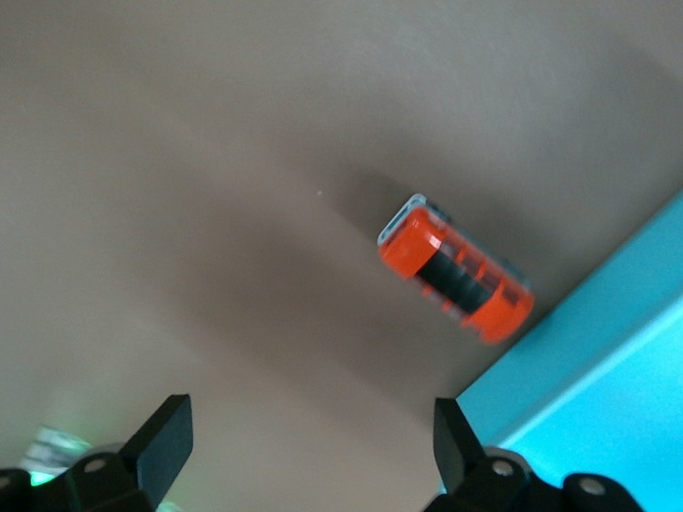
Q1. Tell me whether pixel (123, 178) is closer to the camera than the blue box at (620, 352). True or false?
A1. False

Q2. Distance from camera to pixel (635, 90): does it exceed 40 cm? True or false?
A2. False

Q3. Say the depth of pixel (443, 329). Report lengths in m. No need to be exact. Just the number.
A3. 0.36

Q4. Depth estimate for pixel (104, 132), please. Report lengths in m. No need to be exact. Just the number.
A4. 0.36

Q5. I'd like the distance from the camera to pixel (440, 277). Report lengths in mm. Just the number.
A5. 284

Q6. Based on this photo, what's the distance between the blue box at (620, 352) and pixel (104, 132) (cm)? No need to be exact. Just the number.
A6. 41

